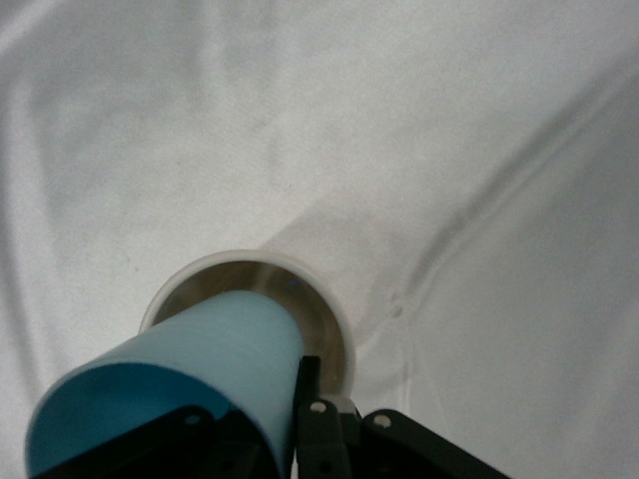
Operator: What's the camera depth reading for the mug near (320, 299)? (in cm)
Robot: 24.8 cm
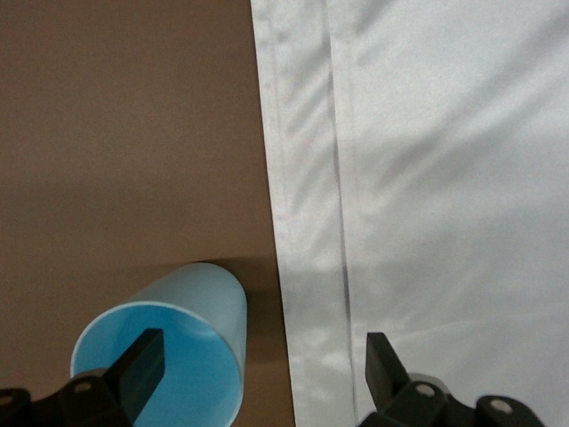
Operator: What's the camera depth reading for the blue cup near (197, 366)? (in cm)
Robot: 21.1 cm
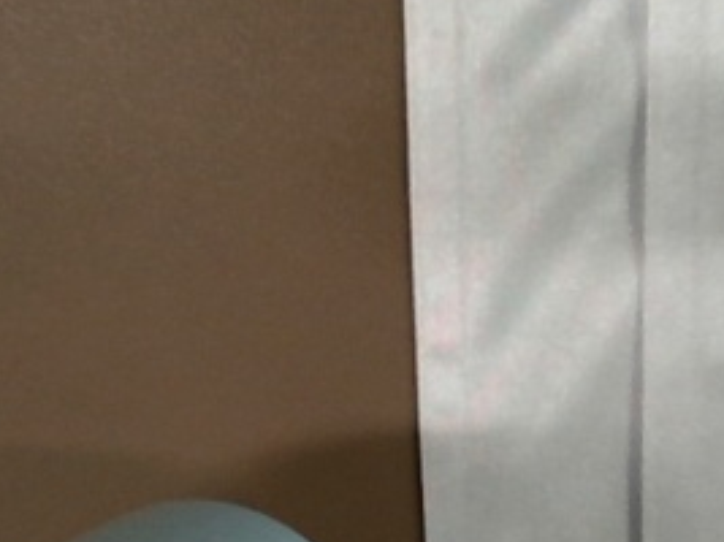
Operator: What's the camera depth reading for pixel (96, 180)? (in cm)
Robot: 20.7 cm
